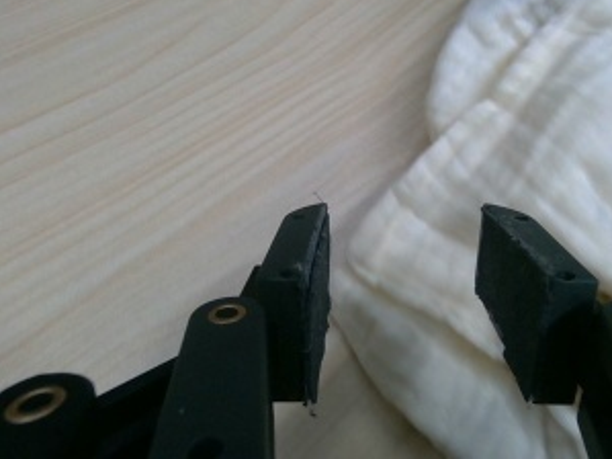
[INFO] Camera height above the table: 135 millimeters
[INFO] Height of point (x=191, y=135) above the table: 0 millimeters
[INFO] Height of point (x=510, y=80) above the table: 18 millimeters
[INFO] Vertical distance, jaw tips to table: 35 millimeters
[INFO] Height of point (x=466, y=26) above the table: 15 millimeters
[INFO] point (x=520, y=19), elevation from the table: 20 millimeters
